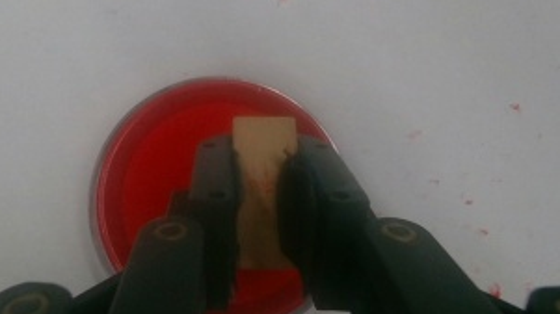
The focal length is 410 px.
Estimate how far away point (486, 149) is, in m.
0.153
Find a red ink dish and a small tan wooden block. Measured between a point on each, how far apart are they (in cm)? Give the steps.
Red ink dish: pixel (186, 114), depth ≈ 12.8 cm
Small tan wooden block: pixel (263, 134), depth ≈ 9.6 cm
Gap across the image ≈ 2.3 cm
Depth gap = 12.8 − 9.6 = 3.2 cm
Distance = √(gap across the image² + depth gap²) = √(2.3² + 3.2²) = 3.9 cm
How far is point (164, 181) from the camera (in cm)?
12.3
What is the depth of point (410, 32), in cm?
16.2
